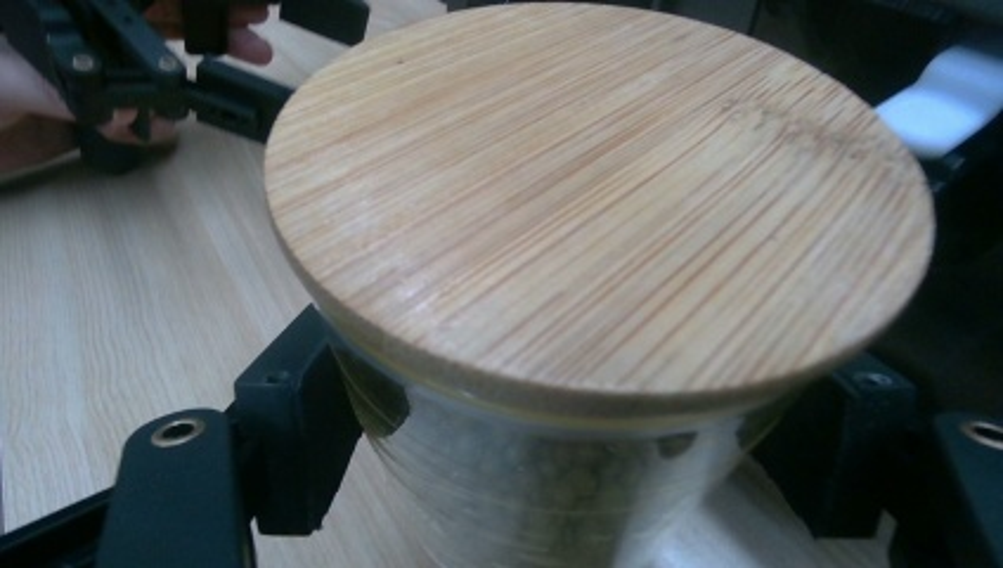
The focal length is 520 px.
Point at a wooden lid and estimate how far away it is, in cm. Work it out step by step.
Pixel: (599, 209)
Opposite edges: (273, 211), (930, 211)
Apparent size = 930 - 273 = 657 px
True size: about 7.1 cm
Distance = focal length * true size / apparent size = 520 * 7.1 / 657 = 5.6 cm
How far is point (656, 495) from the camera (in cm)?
5.8
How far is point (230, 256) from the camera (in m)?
0.215
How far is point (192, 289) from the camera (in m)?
0.204
